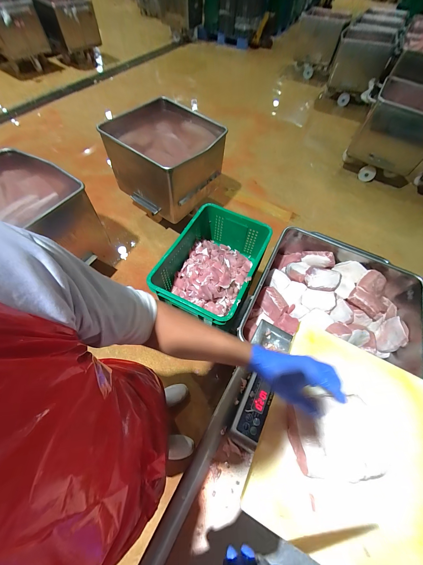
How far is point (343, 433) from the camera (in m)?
0.358
